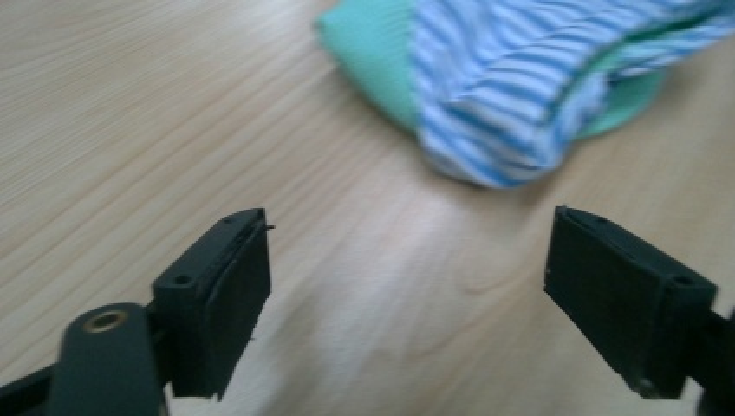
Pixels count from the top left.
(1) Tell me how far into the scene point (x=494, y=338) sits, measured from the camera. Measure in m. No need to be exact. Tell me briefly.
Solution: In this image, the depth of point (x=494, y=338) is roughly 0.12 metres.
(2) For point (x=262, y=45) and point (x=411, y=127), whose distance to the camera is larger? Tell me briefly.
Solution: Comparing how far point (x=262, y=45) and point (x=411, y=127) are from the camera, the farther is point (x=262, y=45).
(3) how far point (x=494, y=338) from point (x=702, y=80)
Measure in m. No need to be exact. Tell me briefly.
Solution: The 3D distance between point (x=494, y=338) and point (x=702, y=80) comes to 0.16 metres.
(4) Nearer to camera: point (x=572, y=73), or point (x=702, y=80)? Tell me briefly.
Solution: Point (x=572, y=73) and point (x=702, y=80) differ in depth, and the closer of them is point (x=572, y=73).
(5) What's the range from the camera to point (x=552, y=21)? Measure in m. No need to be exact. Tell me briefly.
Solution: In this image, the depth of point (x=552, y=21) is roughly 0.18 metres.
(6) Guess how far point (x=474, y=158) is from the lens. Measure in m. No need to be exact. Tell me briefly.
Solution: From the viewpoint of this photo, point (x=474, y=158) is 0.14 metres away.
